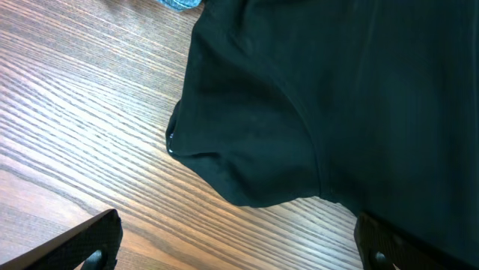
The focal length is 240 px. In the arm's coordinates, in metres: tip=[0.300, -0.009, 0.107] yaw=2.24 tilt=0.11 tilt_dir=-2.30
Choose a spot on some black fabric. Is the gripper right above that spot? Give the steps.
Black fabric: pixel (326, 109)
Going straight down, the gripper lands at: (241, 130)
Error right in the image ≈ 0.070 m
Error up in the image ≈ 0.016 m
Image right, in the arm's axes = (cos(yaw), sin(yaw)) = (cos(2.24), sin(2.24)) = (-0.620, 0.784)
Image up, in the arm's axes = (-sin(yaw), cos(yaw)) = (-0.784, -0.620)
Move = error right * image right + error up * image up = 0.070 * (-0.620, 0.784) + 0.016 * (-0.784, -0.620) = (-0.056, 0.045) m
Target = tip + move = (0.300, -0.009) + (-0.056, 0.045) = (0.244, 0.036) m
Distance to move = sqrt((-0.056)^2 + 0.045^2) = 0.072 m
Lined up (within 0.02 m)? 0.072 >= 0.02, so no
